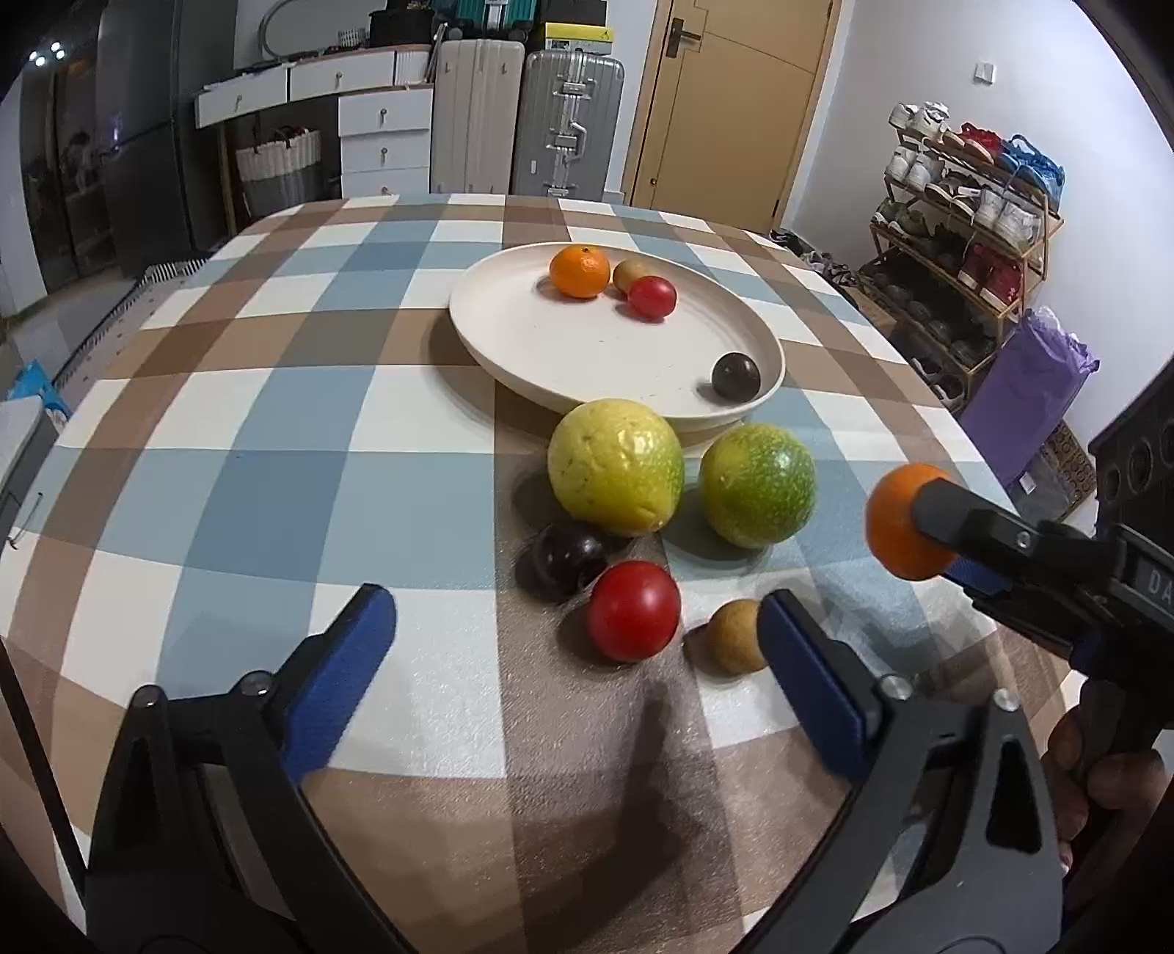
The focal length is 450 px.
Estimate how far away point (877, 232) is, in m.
1.26
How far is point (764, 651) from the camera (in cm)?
10.0
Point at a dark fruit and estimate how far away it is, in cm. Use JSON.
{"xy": [735, 376], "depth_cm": 22.6}
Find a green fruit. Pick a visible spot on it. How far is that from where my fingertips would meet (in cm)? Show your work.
Where the fingertips would meet: pixel (572, 578), depth ≈ 13.1 cm
Green fruit: pixel (613, 455), depth ≈ 14.4 cm
Ahead = object depth − fingertip depth = 14.4 − 13.1 = 1.3 cm
Right of the fingertips ≈ 1.3 cm
Down from the fingertips ≈ -3.6 cm
Total distance = √(ahead² + right² + down²) = √(1.3² + 1.3² + (-3.6)²) = 4.0 cm
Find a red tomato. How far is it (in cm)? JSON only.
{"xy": [633, 607], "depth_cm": 12.5}
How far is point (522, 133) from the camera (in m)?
1.29
